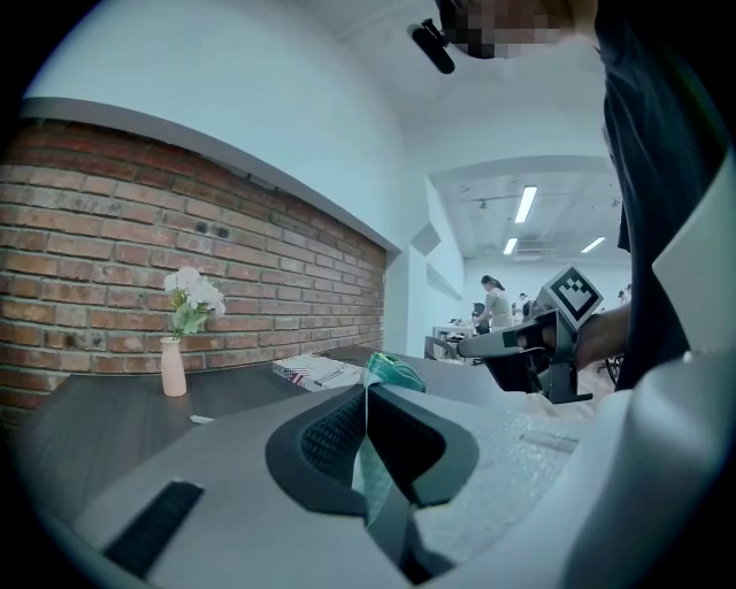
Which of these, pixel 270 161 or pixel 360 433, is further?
pixel 270 161

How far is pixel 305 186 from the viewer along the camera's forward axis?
0.585m

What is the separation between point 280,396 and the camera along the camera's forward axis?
14.71 inches

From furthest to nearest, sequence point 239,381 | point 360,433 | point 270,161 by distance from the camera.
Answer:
point 270,161, point 239,381, point 360,433

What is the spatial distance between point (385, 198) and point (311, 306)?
2.803 feet

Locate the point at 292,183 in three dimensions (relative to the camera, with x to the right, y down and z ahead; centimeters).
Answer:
(-27.6, -42.4, 56.0)

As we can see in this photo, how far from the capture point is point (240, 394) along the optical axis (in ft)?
1.130

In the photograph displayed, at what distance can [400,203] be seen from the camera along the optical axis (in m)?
1.274

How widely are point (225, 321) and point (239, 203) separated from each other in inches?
16.43

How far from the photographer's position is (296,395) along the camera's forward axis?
1.290 ft

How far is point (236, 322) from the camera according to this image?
50.7 cm

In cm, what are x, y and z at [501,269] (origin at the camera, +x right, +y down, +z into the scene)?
(369.4, -71.7, 401.9)

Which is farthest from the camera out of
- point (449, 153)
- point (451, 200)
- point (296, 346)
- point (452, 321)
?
point (452, 321)

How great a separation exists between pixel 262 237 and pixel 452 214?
3.700m

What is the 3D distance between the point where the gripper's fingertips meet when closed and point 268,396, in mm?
406

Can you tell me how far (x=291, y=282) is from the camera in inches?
27.28

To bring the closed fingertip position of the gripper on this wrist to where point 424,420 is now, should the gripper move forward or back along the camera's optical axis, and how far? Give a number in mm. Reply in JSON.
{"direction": "back", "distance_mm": 45}

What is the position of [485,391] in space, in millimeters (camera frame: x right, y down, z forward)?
(369, 296, 436)

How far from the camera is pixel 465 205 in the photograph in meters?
2.850

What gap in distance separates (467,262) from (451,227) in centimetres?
156.9

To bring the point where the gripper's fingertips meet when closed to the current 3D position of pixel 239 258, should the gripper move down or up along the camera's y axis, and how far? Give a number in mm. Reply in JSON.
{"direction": "up", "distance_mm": 184}

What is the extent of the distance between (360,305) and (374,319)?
19.0 cm

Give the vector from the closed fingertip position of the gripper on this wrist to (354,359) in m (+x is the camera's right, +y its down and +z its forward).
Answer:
(-0.058, 0.227, 0.633)

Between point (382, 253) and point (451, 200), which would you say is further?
point (451, 200)

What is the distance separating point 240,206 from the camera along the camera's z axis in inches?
19.85

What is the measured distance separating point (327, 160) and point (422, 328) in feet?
4.433

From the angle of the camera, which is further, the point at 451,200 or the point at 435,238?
the point at 451,200
